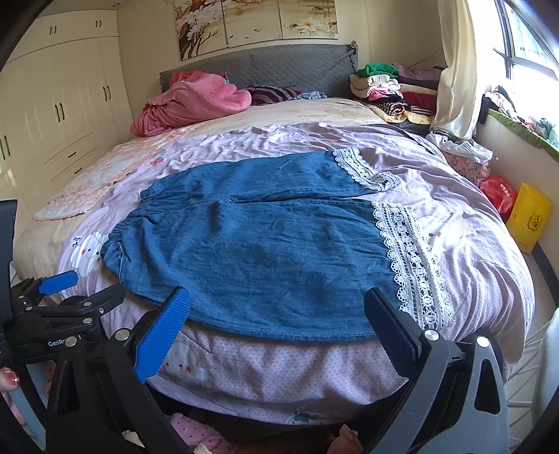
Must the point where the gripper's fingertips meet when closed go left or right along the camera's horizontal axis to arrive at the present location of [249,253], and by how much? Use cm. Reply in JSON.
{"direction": "left", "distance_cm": 3.5}

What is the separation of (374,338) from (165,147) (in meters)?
0.91

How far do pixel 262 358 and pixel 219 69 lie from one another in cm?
246.7

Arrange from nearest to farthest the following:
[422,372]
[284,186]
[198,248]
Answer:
[422,372] → [198,248] → [284,186]

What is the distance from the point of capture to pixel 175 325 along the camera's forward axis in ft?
0.30

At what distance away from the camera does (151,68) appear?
1782 mm

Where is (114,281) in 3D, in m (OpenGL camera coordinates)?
(-0.260, -0.082, -0.261)

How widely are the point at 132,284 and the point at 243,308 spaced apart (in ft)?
0.51

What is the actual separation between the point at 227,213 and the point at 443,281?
30.6cm

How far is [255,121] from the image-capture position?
996 mm

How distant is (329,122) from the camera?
33.36 inches

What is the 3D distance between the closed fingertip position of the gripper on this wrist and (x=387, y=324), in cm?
6.9

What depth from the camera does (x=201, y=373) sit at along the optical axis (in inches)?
7.87

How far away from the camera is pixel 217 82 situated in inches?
50.58

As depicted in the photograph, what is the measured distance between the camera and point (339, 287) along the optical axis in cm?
21.3

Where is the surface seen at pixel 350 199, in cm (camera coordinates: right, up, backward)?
(11.4, 4.6, -31.7)

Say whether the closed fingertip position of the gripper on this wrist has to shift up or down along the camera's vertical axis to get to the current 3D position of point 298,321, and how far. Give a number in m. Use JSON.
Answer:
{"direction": "down", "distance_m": 0.055}

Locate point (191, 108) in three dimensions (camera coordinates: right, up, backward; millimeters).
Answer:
(-587, 824, -1207)

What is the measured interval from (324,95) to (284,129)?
1.36 m

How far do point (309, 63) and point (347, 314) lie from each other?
2246 mm

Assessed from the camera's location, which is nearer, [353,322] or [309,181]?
[353,322]

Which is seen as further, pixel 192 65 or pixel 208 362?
pixel 192 65

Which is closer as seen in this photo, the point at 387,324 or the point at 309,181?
the point at 387,324

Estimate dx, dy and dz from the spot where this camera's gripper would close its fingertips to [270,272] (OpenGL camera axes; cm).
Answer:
(-0.9, -1.2, -10.9)

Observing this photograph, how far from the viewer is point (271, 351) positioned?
193mm

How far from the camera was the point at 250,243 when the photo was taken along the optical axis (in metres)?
0.27

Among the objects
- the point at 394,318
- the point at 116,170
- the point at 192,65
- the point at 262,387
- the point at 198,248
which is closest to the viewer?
the point at 394,318
